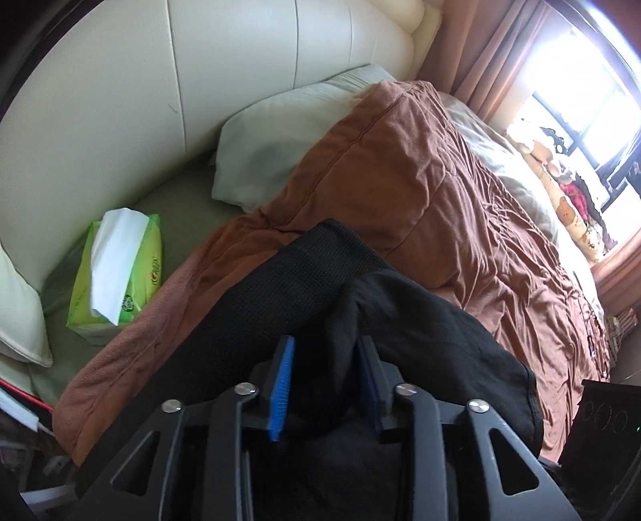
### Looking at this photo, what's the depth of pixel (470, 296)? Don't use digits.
Thirty-five centimetres

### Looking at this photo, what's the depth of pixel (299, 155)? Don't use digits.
Twenty-six centimetres

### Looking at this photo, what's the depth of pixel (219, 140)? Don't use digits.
Twenty-six centimetres

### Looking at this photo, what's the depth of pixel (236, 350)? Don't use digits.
Twelve centimetres

